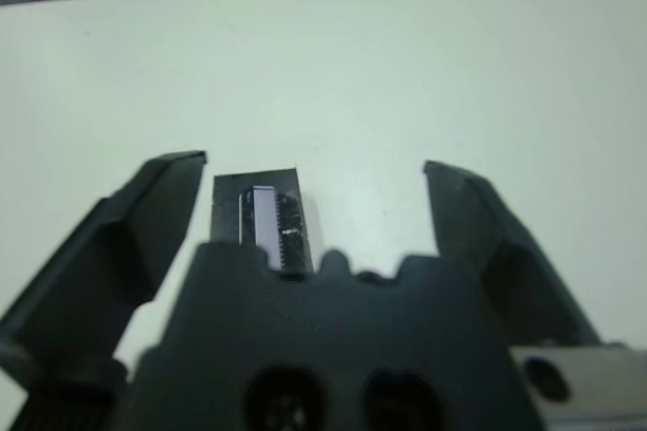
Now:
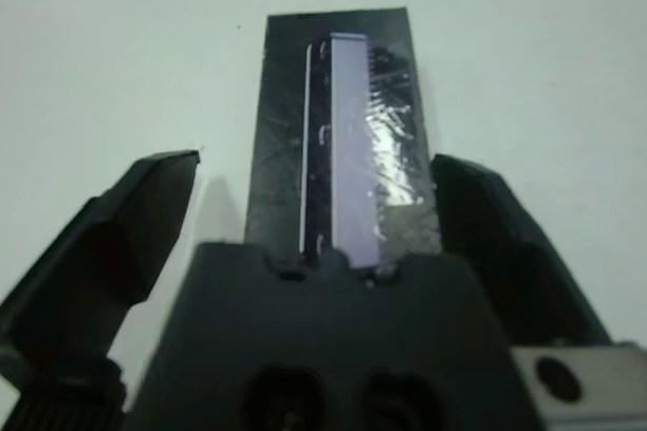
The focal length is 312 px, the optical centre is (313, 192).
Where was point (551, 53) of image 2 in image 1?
[393, 198]
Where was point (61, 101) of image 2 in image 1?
[68, 213]
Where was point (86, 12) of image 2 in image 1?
[94, 147]
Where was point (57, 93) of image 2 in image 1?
[65, 206]
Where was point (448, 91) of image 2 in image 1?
[330, 219]
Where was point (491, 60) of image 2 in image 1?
[357, 201]
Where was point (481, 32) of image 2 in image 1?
[354, 182]
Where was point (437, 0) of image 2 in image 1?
[330, 160]
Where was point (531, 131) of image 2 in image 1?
[375, 247]
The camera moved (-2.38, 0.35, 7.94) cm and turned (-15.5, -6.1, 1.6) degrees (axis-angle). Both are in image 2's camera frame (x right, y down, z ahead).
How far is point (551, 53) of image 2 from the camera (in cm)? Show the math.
In image 1: (393, 198)
Lens distortion: small
With the camera's turn undone = (393, 198) rotated by (15.5, 6.1, -1.6) degrees = (432, 108)
Parallax in x = 432 - 551 = -119 px
Pixels from centre = 432 - 313 = 119 px
Depth = (focal length * move right - pixels from centre * move ahead) / parallax = (312 * (-2.38) - 119 * 7.94) / (-119) = (-742.56 - 944.86) / (-119) = -1687.42 / (-119) = 14.2 cm
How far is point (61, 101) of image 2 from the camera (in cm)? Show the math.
In image 1: (68, 213)
Lens distortion: small
With the camera's turn undone = (68, 213) rotated by (15.5, 6.1, -1.6) degrees = (114, 135)
Parallax in x = 114 - 61 = 53 px
Pixels from centre = 114 - 313 = -199 px
Depth = (focal length * move right - pixels from centre * move ahead) / parallax = (312 * (-2.38) - (-199) * 7.94) / 53 = (-742.56 - (-1580.06)) / 53 = 837.5 / 53 = 15.8 cm
